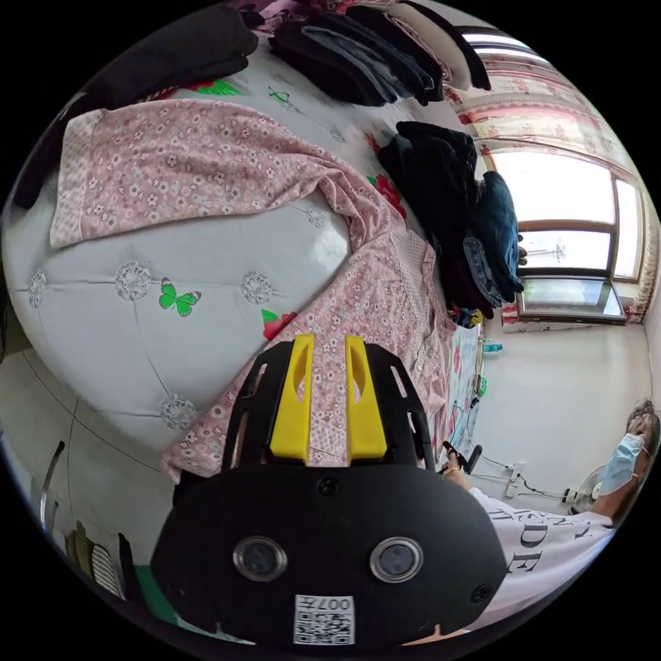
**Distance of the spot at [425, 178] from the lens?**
Roughly 343 mm.

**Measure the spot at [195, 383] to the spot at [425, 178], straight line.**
Roughly 577 mm.

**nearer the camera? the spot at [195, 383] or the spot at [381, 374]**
The spot at [381, 374].

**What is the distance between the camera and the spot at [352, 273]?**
Roughly 262 mm.

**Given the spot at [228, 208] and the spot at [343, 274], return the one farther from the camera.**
The spot at [343, 274].

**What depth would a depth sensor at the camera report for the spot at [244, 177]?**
Roughly 156 mm.

